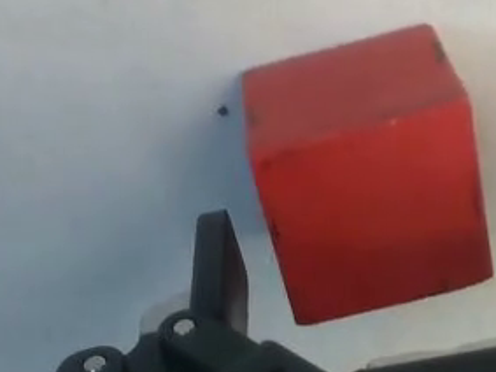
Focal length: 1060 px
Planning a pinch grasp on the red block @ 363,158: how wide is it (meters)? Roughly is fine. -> The red block @ 363,158: about 0.05m.
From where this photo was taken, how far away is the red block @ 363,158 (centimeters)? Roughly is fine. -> Close to 23cm.
